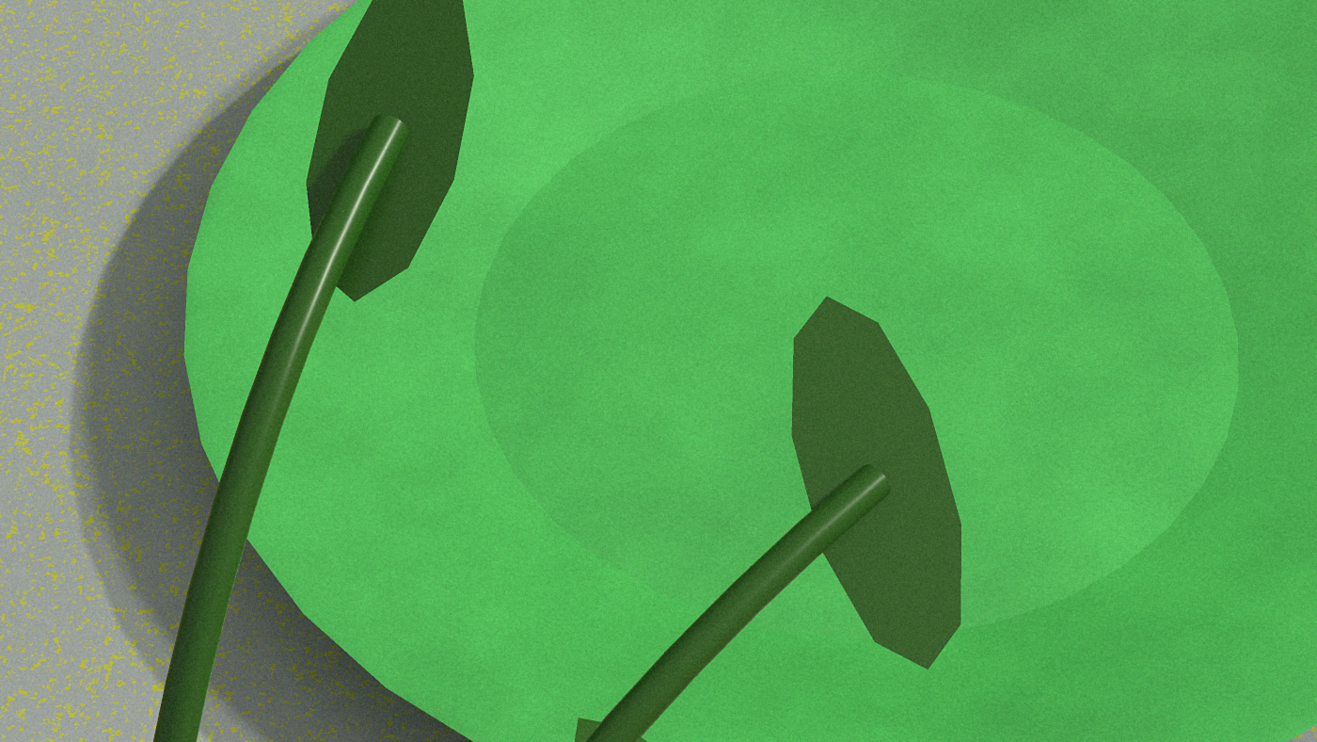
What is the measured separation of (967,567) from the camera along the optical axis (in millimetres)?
633

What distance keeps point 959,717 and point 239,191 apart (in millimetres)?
189

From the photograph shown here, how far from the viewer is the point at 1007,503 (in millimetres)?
643

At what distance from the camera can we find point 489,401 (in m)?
0.661

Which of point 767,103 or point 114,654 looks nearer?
point 114,654

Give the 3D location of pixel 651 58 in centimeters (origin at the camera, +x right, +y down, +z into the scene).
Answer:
(-0.2, -6.8, 72.3)

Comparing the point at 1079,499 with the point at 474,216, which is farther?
the point at 474,216

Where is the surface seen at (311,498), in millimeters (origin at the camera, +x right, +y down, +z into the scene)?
(-66, 24, 629)

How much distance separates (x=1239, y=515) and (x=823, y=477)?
30.9 centimetres

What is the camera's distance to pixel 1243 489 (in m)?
0.642

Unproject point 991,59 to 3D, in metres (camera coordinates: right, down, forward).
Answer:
(0.073, -0.068, 0.724)

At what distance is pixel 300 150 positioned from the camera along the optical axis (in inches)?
27.18

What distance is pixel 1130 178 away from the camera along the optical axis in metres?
0.702

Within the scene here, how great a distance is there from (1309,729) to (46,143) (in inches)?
11.71

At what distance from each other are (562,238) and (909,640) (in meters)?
0.360

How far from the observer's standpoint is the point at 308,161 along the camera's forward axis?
689 mm

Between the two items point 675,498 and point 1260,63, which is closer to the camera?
point 675,498

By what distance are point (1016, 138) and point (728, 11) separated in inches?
2.79

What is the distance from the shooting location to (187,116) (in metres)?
0.723

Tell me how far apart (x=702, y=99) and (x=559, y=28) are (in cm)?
3.5

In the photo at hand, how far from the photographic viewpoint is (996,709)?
60.1 cm
